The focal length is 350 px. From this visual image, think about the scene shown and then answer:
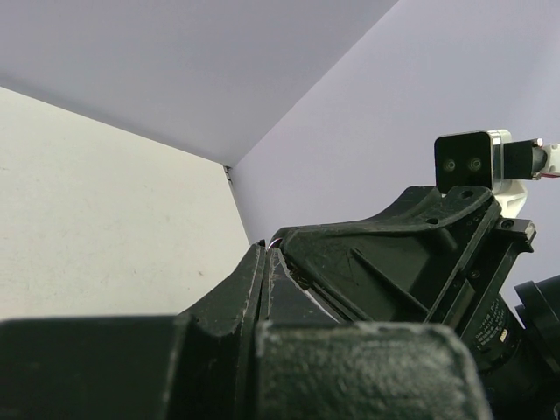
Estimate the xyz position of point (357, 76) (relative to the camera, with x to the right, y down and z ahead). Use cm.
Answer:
(19.8, -34.3, 85.5)

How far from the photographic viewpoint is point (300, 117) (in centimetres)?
95.5

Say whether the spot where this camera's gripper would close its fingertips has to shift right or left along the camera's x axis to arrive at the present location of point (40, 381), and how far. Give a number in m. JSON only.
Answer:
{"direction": "left", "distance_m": 0.016}

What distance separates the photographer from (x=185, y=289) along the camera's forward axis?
0.679 m

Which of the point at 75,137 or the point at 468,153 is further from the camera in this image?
the point at 75,137

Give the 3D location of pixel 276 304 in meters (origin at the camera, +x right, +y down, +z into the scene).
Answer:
(0.000, 0.022, 0.084)

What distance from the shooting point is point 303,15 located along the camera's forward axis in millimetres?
768

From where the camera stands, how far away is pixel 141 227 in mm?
694

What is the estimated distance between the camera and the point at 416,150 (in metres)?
0.718

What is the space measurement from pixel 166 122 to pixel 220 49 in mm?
235

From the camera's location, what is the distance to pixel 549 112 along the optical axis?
1.890 feet

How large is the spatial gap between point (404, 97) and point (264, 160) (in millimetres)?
422

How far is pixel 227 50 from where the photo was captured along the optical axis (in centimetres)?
77.4

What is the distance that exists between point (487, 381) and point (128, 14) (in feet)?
2.537

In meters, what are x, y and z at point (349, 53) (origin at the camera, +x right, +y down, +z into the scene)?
(0.185, -0.415, 0.887)

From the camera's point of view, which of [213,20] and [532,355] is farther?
[213,20]

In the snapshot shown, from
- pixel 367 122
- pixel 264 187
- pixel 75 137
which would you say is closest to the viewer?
pixel 75 137

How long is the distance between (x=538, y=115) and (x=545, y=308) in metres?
0.524

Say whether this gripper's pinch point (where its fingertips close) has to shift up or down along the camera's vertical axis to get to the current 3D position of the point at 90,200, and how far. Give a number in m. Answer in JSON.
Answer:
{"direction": "up", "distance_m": 0.042}

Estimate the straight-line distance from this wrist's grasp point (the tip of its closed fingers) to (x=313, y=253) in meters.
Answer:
0.021

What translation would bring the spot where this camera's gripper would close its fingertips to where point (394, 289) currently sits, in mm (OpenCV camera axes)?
(62, 20, 18)

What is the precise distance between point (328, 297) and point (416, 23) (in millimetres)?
833

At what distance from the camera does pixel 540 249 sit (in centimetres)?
54.5

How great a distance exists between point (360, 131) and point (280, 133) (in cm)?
25.9

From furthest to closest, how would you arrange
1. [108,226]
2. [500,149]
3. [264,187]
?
1. [264,187]
2. [108,226]
3. [500,149]

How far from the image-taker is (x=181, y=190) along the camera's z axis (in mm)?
847

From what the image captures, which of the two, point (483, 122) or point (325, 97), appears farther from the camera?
point (325, 97)
